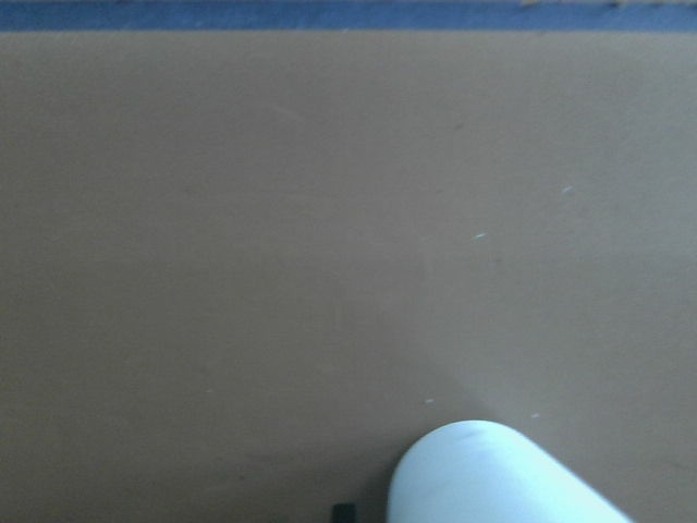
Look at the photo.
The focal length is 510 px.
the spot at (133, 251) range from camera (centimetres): 17.4
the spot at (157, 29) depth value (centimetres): 16.7
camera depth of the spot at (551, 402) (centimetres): 18.1
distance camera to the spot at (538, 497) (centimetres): 13.5
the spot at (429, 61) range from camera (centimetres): 16.9
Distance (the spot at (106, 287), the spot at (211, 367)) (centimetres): 4.6
